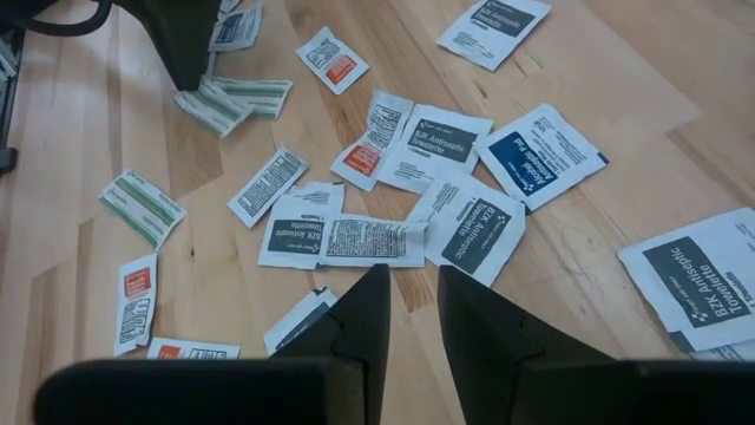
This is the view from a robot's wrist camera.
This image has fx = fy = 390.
1. So, is the white packet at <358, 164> within 0.01 metres of the straight line the gripper's pointing along?
no
2. Is the green-striped packet at <132, 198> positioned right of where the gripper is?
no
3. Tell me if the green-striped strip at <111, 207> is on the left or right side of the fingertips as seen in the image.
left
4. Looking at this image, if the gripper moves 0.06 metres forward, will the fingertips travel beyond the white packet at <358, 164>?
no
